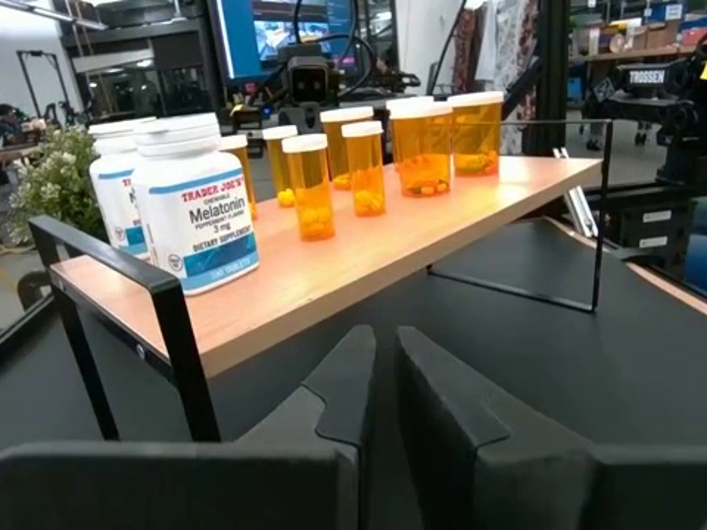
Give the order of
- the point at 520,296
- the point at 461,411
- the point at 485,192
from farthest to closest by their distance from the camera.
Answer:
1. the point at 520,296
2. the point at 485,192
3. the point at 461,411

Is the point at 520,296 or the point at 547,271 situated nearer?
the point at 520,296

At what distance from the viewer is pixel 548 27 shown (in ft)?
2.316

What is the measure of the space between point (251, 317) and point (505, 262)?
1.528ft

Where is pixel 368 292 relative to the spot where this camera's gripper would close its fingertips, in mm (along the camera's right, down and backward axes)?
(1, -6, -134)

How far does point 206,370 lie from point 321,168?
5.81 inches

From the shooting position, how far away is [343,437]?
2.37 inches

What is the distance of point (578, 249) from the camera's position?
24.60 inches

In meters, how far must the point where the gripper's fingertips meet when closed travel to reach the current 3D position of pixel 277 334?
0.105

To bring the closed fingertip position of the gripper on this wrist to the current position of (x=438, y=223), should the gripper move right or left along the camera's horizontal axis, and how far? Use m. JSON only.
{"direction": "right", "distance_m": 0.048}

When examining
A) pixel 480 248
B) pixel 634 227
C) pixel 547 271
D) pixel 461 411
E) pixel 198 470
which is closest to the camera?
pixel 198 470

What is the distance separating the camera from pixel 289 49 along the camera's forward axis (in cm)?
58.5

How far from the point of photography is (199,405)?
0.180 metres

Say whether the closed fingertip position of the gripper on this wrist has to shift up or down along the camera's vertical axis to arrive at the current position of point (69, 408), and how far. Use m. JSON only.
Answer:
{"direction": "down", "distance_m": 0.106}

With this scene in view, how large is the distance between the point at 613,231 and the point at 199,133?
76.4 cm

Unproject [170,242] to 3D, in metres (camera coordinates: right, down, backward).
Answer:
(-0.088, -0.011, -0.226)

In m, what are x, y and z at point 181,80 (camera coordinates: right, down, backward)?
(-1.307, -1.405, -3.575)

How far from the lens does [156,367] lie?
0.192 m

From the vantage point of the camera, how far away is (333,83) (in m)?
0.583

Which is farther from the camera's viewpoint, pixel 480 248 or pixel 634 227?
pixel 634 227

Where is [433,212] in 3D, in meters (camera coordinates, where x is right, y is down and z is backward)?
(0.055, -0.036, -0.335)

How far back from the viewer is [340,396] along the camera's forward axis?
2.82 inches

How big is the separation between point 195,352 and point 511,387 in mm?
281

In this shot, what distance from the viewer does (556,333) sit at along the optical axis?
1.466ft

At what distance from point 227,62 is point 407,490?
1.272 meters

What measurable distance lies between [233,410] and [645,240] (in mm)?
732
